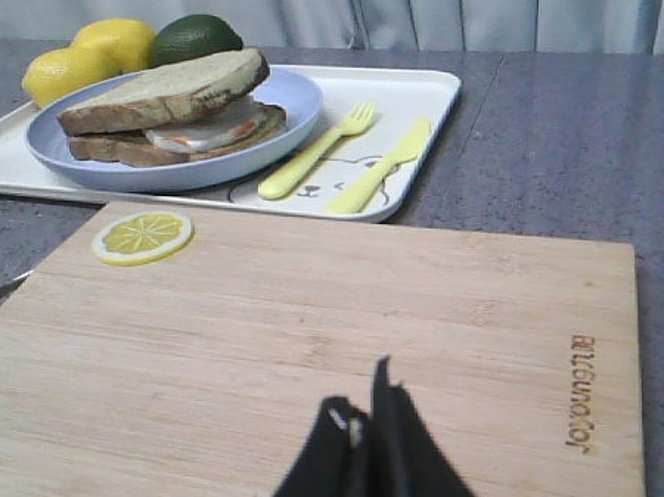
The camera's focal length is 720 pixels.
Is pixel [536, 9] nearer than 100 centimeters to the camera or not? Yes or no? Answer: Yes
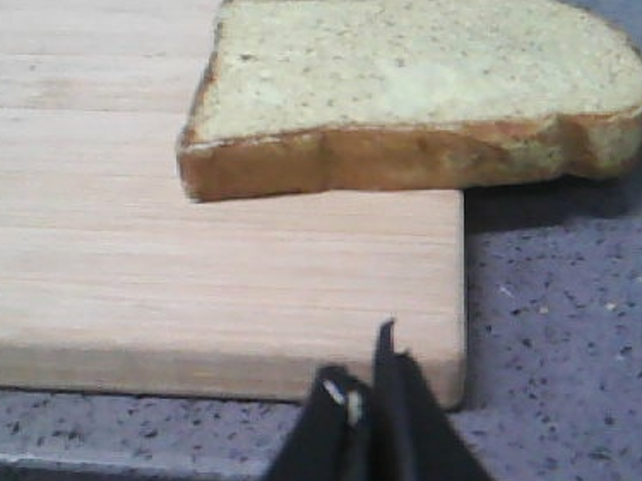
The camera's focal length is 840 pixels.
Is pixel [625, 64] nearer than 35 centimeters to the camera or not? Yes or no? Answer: Yes
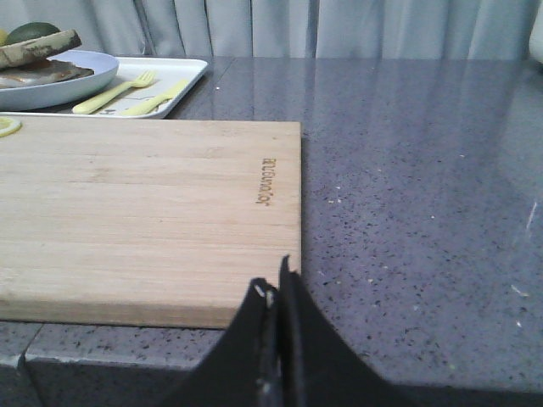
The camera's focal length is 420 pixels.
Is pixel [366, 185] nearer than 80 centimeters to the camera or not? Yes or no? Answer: Yes
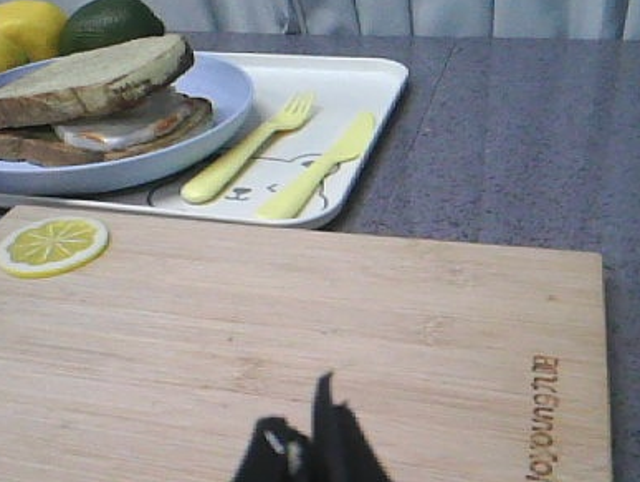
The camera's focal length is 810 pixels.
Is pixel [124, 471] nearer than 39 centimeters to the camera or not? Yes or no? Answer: Yes
